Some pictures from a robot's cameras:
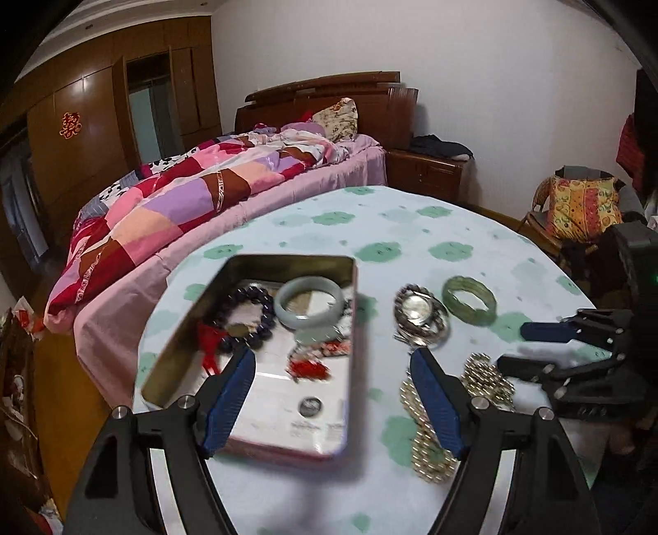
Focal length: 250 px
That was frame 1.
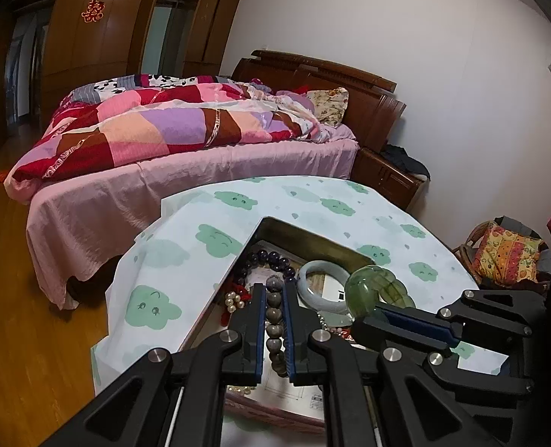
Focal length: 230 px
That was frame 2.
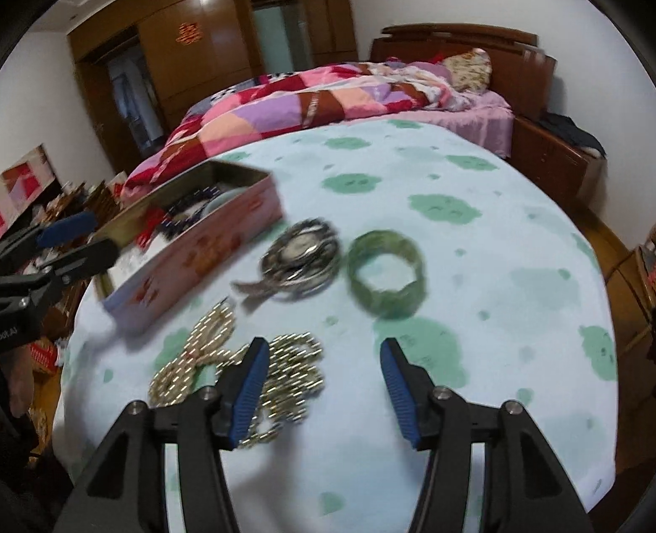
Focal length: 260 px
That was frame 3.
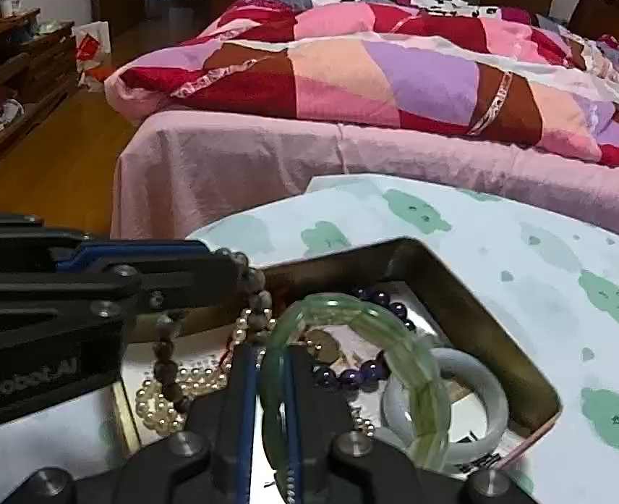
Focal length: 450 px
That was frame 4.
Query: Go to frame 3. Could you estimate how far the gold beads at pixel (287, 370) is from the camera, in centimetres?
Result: around 14.1 centimeters
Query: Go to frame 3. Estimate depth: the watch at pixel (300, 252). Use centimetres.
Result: around 19.9 centimeters
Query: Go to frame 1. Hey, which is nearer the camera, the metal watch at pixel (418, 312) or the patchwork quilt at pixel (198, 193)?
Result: the metal watch
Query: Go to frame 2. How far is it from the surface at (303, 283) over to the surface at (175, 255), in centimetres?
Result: around 14.1 centimeters
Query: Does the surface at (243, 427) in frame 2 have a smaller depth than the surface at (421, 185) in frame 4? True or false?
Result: true
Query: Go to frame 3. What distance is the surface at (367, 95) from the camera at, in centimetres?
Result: around 94.9 centimeters
